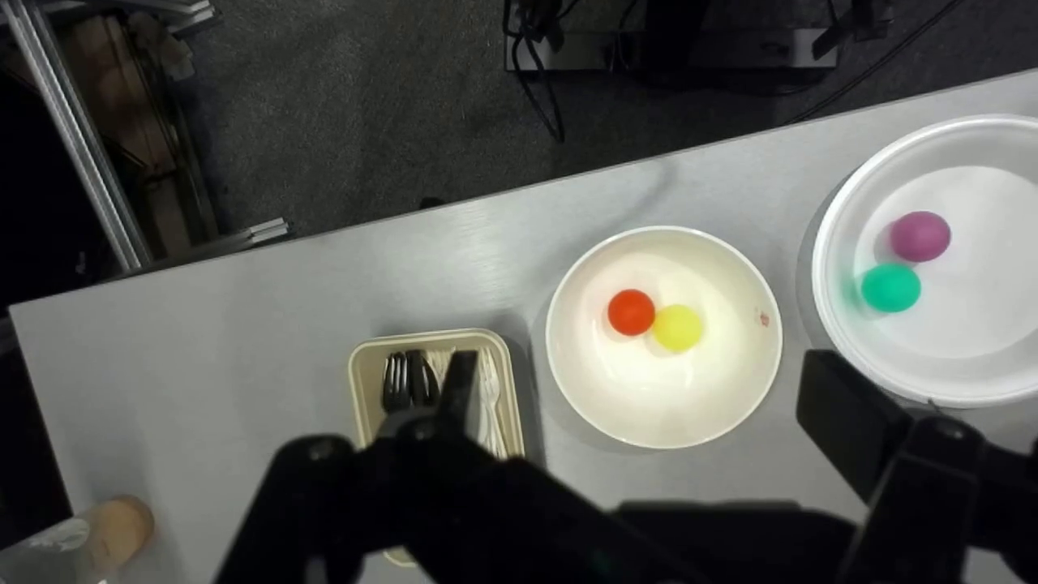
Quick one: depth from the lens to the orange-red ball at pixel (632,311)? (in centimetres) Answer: 49.4
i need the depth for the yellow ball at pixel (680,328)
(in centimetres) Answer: 48.9
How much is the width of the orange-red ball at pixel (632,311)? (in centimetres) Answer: 3.9
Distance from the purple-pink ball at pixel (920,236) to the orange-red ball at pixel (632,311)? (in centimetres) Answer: 22.4
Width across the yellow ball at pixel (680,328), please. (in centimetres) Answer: 4.0
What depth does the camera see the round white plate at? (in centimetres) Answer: 47.8
